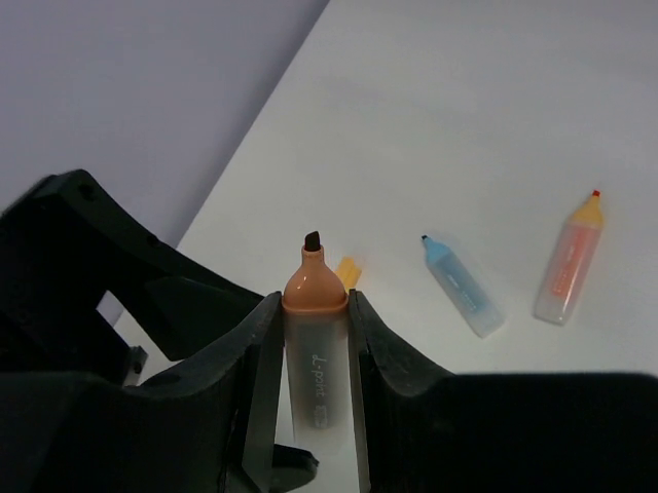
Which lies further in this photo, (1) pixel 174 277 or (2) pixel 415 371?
(1) pixel 174 277

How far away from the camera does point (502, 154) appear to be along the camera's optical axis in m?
0.354

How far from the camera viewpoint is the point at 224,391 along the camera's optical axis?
0.069m

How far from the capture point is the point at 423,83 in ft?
1.402

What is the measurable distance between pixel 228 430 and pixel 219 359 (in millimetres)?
22

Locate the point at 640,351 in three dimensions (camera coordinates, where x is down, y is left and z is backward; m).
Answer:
(0.067, -0.201, -0.261)

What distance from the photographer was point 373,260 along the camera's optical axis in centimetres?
39.4

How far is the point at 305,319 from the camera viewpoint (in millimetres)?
140

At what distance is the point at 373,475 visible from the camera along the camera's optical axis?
6.9 cm

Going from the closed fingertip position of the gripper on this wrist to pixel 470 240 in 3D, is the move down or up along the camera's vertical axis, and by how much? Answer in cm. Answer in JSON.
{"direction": "up", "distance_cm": 2.7}

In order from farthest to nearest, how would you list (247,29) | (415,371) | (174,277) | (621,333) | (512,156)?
(247,29) → (512,156) → (621,333) → (174,277) → (415,371)

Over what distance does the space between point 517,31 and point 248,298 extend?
0.377 m

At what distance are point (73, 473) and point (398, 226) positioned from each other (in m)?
0.369

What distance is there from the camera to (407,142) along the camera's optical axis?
414 mm

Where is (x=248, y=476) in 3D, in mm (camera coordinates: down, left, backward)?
(45, 17, -80)

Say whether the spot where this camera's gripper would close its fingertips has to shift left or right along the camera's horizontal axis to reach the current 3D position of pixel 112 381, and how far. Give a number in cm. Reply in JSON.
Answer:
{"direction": "left", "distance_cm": 8.1}

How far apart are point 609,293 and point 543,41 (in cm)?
23.7

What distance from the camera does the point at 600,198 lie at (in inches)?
11.83

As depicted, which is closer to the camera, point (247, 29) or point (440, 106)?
point (440, 106)

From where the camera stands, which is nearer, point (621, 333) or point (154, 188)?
point (621, 333)

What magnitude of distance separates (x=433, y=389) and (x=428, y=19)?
50.5 cm

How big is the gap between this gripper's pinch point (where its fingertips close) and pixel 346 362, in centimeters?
2.6

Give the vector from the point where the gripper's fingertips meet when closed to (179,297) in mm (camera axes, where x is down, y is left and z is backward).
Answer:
(1, 60, -25)

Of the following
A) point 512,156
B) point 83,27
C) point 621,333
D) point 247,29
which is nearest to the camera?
point 621,333

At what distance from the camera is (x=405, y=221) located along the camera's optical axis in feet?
1.271

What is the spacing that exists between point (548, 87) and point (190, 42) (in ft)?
1.332

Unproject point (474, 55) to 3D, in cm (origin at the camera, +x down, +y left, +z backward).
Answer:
(-19.3, -14.3, -40.2)
